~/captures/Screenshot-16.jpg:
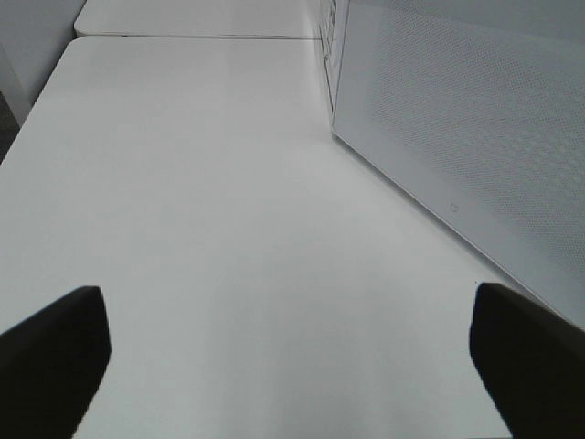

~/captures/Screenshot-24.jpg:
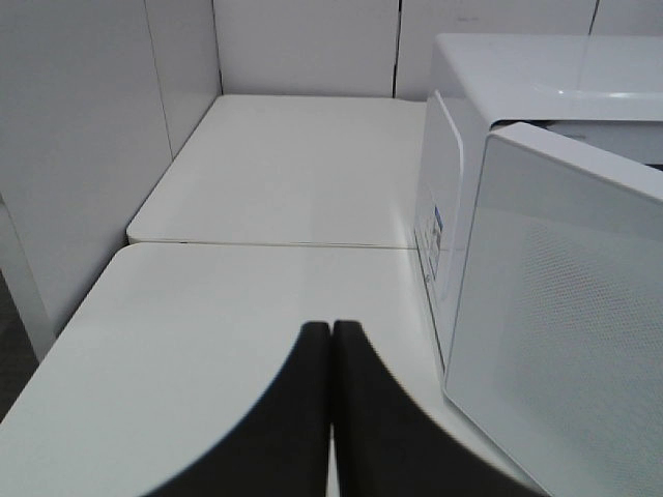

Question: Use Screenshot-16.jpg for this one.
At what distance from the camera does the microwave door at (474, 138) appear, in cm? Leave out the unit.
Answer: 36.3

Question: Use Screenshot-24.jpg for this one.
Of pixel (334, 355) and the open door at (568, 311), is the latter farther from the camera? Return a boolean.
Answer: true

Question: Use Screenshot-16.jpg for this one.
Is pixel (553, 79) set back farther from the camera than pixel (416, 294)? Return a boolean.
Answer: false

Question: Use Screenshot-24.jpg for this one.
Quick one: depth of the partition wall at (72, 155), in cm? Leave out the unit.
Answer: 53.3

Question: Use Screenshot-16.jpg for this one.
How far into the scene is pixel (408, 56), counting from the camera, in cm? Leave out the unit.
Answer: 38.9

